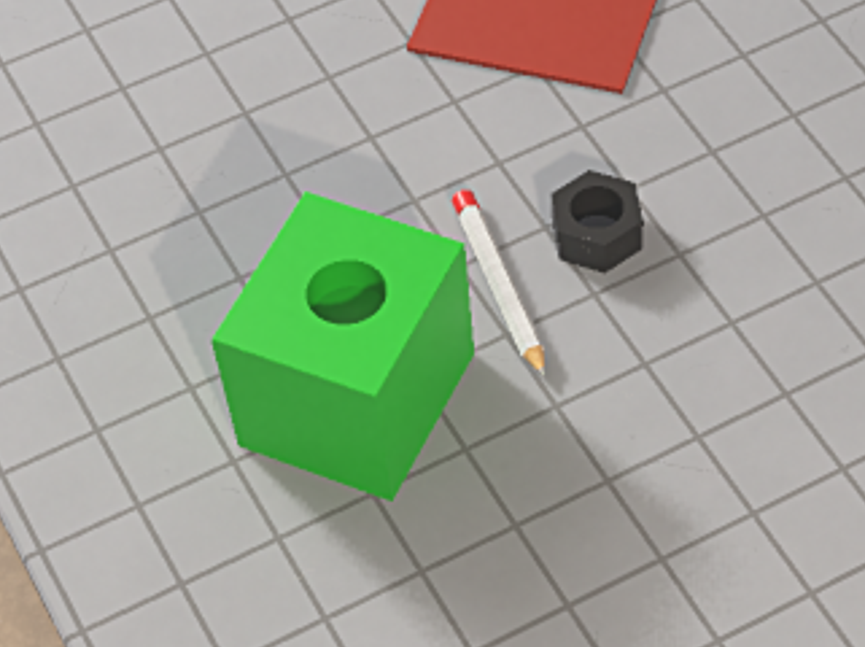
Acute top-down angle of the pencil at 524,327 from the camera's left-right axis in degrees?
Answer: 71°
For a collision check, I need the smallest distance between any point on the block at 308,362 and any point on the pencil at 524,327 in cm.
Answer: 1.8 centimeters
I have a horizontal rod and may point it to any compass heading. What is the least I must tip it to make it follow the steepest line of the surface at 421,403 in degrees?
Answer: 90°
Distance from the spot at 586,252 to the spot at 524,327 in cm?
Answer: 4.9 centimeters
